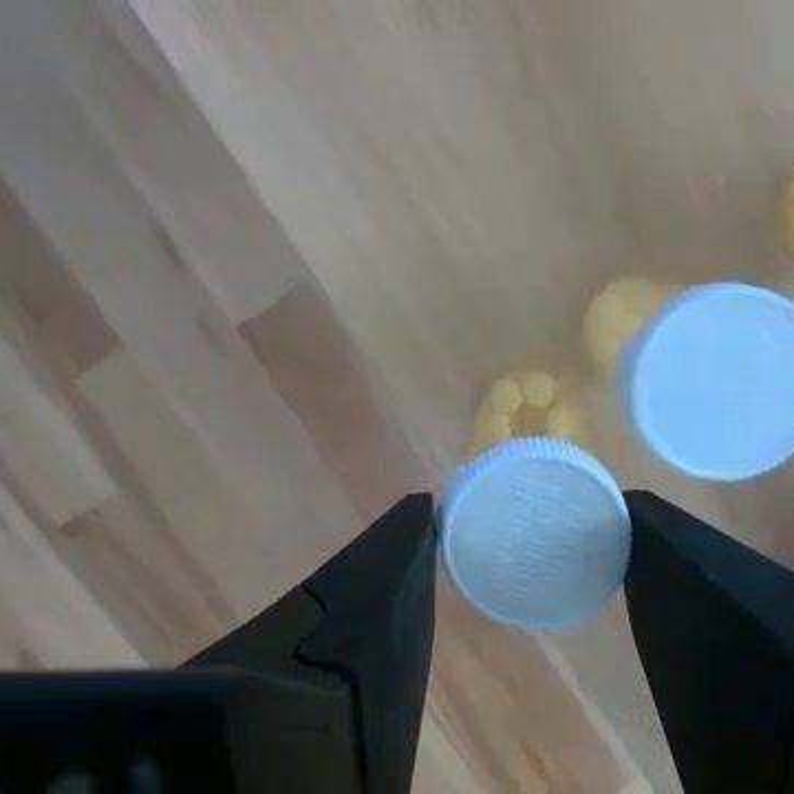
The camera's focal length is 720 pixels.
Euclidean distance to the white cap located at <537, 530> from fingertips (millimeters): 14
